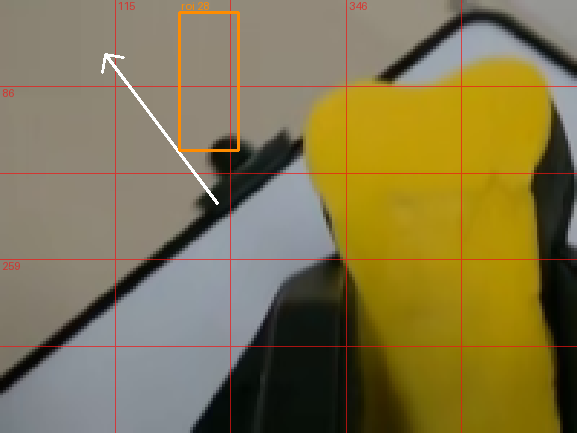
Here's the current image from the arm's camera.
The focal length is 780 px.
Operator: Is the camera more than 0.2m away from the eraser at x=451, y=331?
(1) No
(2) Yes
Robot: (1)
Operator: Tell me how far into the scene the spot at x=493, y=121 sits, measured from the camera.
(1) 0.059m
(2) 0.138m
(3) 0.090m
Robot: (3)
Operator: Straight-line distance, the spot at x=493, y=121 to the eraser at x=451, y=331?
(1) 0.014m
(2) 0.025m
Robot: (2)
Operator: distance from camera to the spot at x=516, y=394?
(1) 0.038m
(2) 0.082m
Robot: (2)
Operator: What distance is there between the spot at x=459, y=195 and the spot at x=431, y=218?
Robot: 0.004m.
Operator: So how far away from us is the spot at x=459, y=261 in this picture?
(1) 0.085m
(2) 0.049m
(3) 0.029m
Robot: (1)
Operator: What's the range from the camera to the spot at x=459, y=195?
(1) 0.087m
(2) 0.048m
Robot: (1)
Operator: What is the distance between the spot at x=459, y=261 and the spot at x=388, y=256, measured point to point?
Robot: 0.008m.
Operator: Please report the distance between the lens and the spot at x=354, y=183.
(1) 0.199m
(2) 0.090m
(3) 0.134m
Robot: (2)
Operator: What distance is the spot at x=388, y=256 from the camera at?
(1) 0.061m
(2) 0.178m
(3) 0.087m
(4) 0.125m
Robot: (3)
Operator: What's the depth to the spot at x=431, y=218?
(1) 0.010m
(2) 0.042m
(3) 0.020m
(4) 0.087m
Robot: (4)
